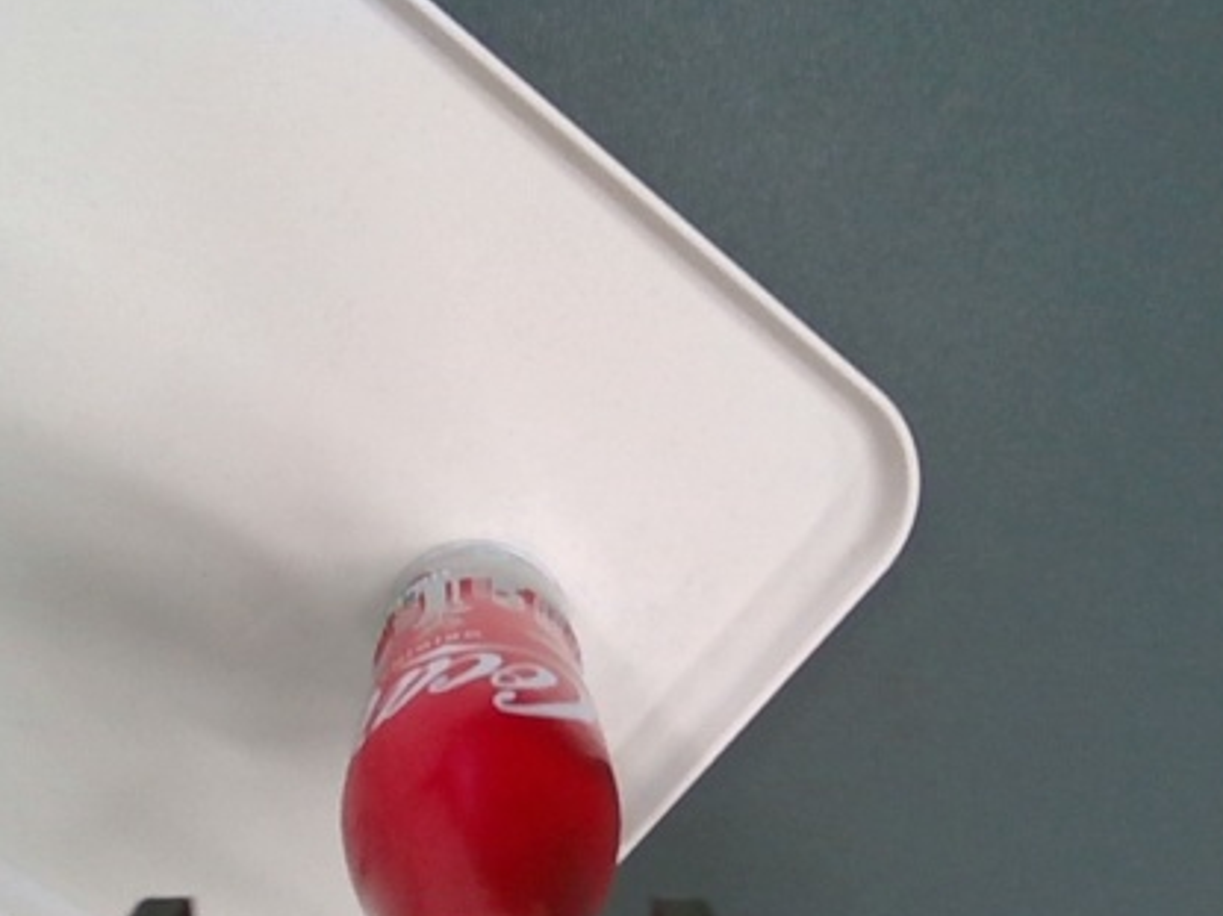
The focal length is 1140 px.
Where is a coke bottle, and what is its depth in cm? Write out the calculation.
Pixel: (481, 852)
Opposite edges: (355, 888), (608, 888)
Apparent size = 608 − 355 = 253 px
Physical size ≈ 4.2 cm
Distance = focal length × physical size ÷ apparent size = 1140 × 4.2 ÷ 253 = 18.9 cm
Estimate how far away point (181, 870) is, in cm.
31.6
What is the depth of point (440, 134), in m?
0.27
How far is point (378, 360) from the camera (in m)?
0.28
